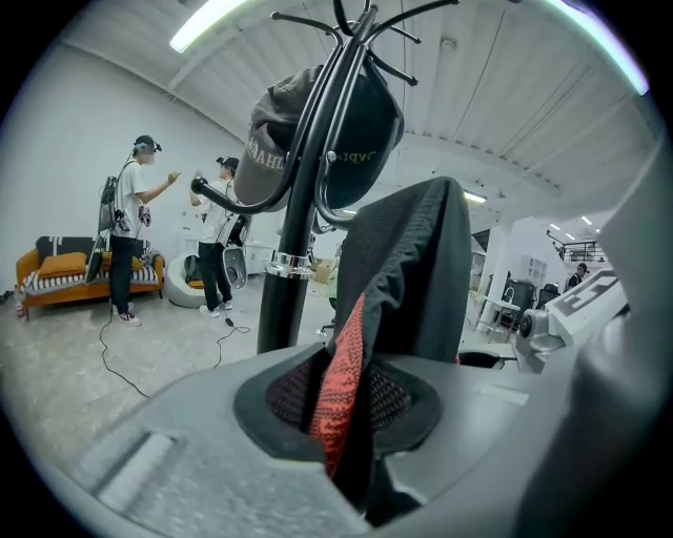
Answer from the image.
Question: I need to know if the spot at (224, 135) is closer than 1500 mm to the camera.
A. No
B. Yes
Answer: A

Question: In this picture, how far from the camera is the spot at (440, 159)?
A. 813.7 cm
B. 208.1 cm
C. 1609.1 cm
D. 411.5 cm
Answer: B

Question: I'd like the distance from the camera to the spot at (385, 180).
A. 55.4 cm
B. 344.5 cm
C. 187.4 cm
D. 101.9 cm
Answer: B

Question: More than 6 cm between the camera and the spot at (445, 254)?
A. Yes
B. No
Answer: A

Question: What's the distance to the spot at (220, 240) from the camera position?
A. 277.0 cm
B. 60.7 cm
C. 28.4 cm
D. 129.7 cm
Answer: D

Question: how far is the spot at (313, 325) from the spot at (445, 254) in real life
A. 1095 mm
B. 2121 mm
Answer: B

